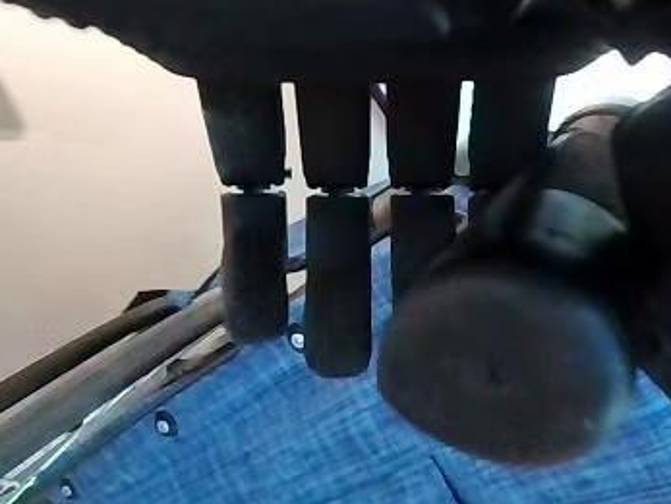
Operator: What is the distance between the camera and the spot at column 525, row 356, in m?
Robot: 0.067 meters
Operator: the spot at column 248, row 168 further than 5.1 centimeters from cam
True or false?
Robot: True
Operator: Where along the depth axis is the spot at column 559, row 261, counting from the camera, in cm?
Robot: 6.8 centimeters
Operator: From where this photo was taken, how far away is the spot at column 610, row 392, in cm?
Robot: 6.4 centimeters
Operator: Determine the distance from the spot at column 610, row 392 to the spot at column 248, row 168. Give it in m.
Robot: 0.081 meters
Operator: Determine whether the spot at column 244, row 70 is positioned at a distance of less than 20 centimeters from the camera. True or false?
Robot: True
